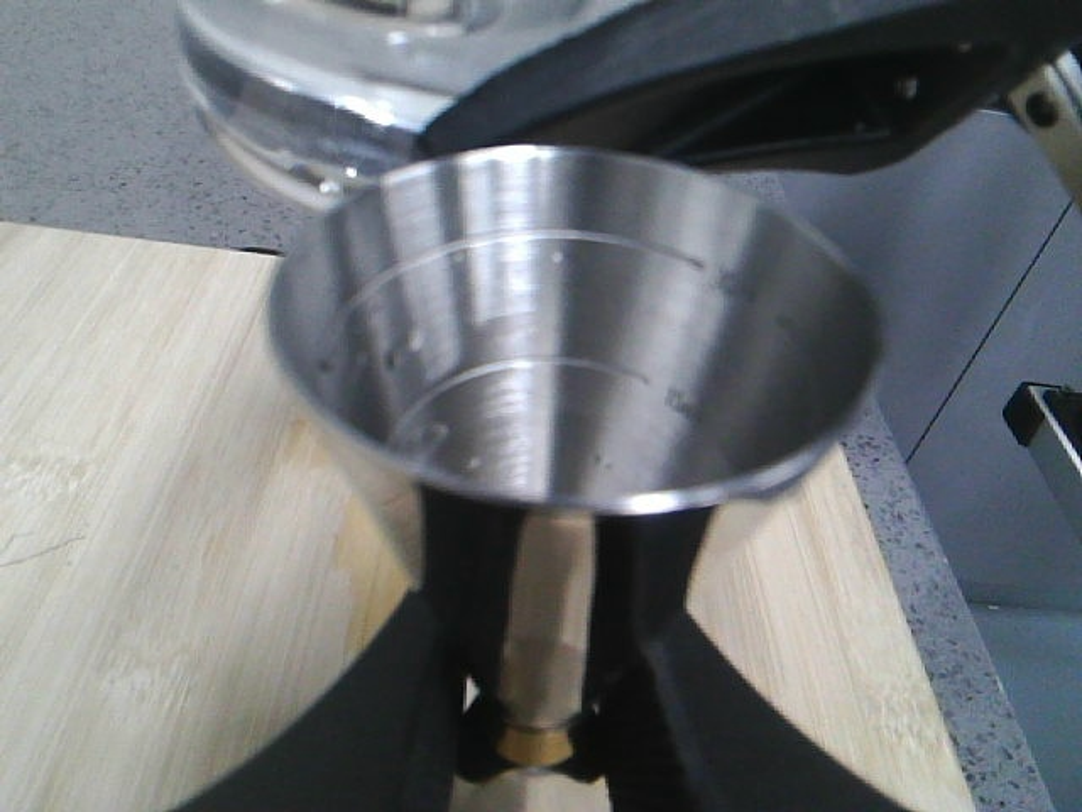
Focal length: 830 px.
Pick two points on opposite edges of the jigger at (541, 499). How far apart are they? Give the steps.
True span ≈ 7.0 cm
Endpoints: (541, 148), (541, 773)
Apparent span = 773 - 148 = 625 px
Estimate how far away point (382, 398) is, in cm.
9.5
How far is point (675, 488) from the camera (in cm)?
11.1
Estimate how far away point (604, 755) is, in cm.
9.6
